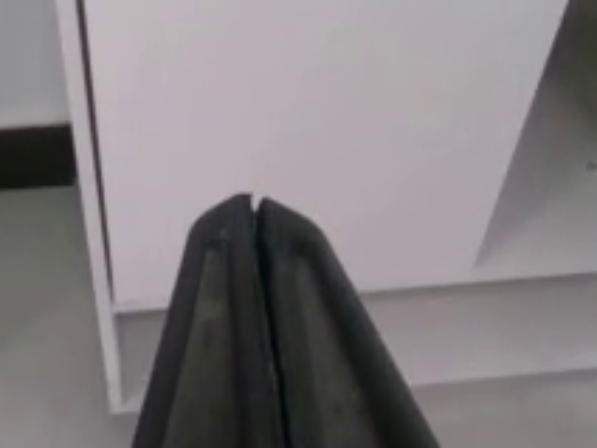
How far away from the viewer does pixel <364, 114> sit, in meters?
0.527 m.
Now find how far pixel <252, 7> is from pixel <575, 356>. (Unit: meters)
0.422 m.
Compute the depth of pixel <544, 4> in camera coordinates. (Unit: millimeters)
499 mm.
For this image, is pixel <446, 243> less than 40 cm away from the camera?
No.
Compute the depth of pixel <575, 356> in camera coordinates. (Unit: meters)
0.743 m.
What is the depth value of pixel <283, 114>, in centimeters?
51.5 cm.
